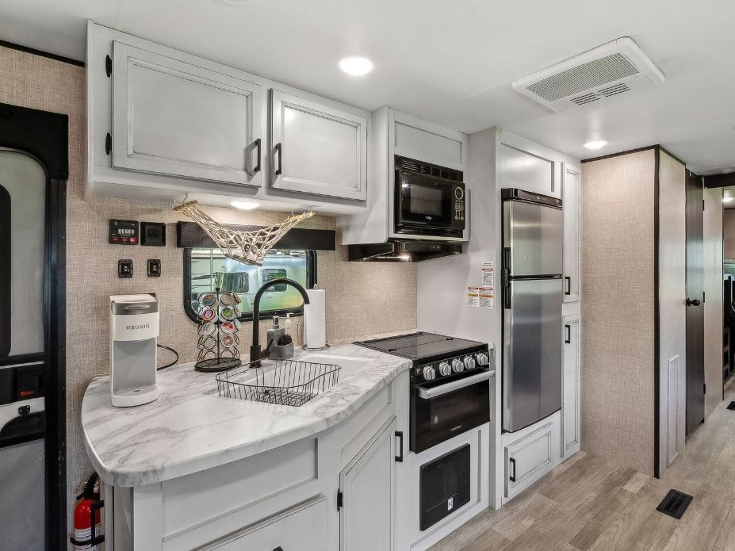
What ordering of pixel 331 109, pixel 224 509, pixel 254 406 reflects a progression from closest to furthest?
pixel 224 509, pixel 254 406, pixel 331 109

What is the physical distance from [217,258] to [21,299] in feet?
2.47

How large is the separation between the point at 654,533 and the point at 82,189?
3.39m

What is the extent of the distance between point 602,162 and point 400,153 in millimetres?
1823

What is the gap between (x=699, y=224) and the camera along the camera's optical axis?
3.42m

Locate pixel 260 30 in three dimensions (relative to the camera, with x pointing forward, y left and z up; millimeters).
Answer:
(1481, 387, 900)

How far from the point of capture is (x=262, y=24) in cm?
145

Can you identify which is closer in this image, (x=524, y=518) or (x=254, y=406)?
(x=254, y=406)

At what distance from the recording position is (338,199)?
211 cm

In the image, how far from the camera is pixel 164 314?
1931 millimetres

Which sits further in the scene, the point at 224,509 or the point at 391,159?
the point at 391,159

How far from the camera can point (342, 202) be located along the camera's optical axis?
2.12 metres

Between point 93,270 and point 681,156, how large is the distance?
153 inches

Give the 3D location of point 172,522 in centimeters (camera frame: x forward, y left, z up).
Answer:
(106, 48, -62)

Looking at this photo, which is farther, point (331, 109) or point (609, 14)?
point (331, 109)

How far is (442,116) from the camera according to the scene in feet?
7.46

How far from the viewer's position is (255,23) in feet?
4.72

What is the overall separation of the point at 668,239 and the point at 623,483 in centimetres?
178

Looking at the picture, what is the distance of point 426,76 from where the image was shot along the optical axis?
1.79 m

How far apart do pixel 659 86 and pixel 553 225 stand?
1.07 metres

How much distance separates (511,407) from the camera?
245 centimetres

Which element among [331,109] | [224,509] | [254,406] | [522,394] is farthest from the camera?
[522,394]

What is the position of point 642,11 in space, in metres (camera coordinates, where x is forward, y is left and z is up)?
(1.27, -0.93, 0.90)
